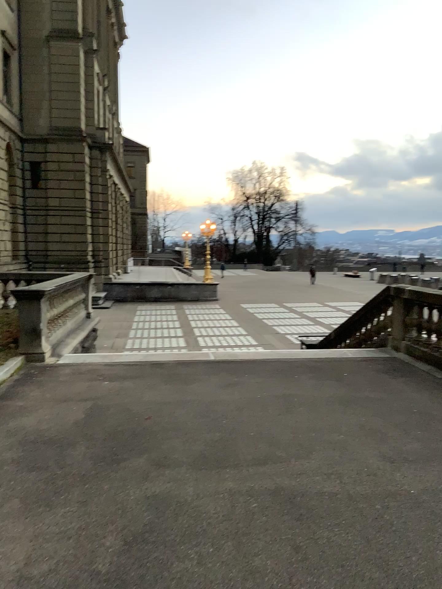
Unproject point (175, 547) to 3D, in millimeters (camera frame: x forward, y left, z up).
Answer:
(2682, 248, -1425)

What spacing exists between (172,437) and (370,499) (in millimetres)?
1742

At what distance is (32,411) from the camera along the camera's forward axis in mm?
4797

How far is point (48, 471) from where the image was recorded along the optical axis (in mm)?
3561

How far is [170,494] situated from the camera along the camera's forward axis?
3.26 m

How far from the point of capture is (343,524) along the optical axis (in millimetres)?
2930

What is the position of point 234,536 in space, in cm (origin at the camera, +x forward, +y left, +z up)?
(280, -8, -142)

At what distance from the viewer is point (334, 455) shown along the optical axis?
3.92 m

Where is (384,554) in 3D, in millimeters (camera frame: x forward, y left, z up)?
(2658, -894, -1450)

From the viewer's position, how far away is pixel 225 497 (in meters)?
3.24

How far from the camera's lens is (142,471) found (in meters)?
3.59

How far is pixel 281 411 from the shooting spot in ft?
16.3

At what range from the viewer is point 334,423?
15.2 ft

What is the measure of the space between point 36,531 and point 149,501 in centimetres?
70
